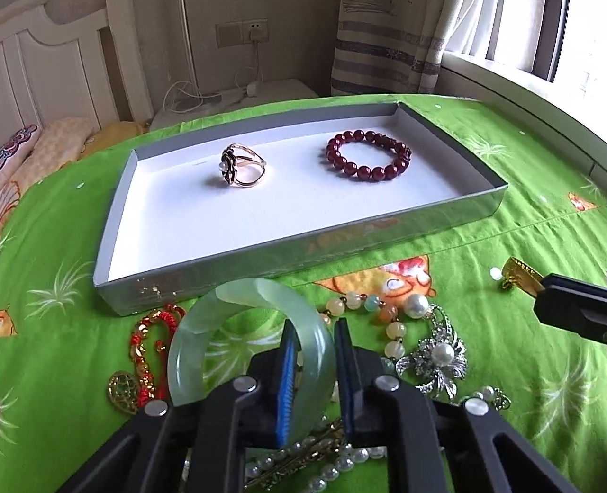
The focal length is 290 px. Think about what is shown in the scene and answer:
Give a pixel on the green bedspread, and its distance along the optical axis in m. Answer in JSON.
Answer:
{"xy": [531, 247], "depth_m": 0.176}

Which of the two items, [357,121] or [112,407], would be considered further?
[357,121]

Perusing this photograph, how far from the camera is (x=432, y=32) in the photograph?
1.392 ft

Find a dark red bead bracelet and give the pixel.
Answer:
(367,155)

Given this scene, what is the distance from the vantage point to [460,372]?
4.74 inches

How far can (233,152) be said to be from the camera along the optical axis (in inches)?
8.44

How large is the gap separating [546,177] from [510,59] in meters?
0.594

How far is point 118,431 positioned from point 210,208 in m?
0.178

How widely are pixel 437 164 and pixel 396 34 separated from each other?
598 millimetres

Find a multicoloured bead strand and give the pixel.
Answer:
[385,310]

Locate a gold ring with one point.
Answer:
(245,168)

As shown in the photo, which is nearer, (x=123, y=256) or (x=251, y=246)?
(x=251, y=246)

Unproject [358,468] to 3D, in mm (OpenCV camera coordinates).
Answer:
(23, 96, 98)

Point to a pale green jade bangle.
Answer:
(202,332)

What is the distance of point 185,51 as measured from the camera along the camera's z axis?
2.380 ft

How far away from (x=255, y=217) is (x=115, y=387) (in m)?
0.143

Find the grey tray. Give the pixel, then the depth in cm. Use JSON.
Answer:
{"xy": [138, 277], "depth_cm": 13.3}

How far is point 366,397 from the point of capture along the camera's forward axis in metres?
0.074

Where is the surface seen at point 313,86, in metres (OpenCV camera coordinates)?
(0.033, -0.600, 0.977)

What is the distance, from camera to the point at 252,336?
0.144m

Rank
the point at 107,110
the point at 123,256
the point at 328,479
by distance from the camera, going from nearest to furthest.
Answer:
the point at 328,479
the point at 123,256
the point at 107,110

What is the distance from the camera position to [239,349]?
0.138m

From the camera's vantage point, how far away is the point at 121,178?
0.657 ft
